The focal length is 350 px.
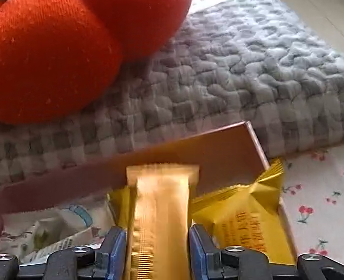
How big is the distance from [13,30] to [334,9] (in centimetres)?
135.6

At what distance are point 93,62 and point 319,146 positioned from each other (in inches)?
8.56

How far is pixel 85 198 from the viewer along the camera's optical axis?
0.953 ft

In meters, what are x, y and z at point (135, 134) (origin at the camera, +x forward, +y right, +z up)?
(0.325, -0.033, 0.005)

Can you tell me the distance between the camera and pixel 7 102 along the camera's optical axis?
0.290 meters

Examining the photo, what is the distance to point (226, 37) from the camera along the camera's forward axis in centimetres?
37.4

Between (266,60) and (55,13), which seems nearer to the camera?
(55,13)

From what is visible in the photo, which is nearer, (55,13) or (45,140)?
(55,13)

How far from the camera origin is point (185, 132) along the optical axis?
318mm

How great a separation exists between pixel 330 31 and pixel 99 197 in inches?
45.50

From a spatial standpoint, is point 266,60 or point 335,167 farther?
point 266,60

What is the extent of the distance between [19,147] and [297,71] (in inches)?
11.23

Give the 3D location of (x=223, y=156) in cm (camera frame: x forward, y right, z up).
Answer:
(30.4, 4.5, -1.4)

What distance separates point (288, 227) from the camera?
213 mm

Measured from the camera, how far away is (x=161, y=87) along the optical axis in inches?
13.27

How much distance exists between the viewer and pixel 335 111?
307 mm

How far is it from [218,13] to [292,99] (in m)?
0.188

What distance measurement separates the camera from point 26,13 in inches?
11.02

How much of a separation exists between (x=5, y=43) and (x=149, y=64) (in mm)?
151

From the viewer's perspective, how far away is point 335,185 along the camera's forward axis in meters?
0.279

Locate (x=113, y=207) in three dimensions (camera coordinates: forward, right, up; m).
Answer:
(0.277, -0.047, -0.054)
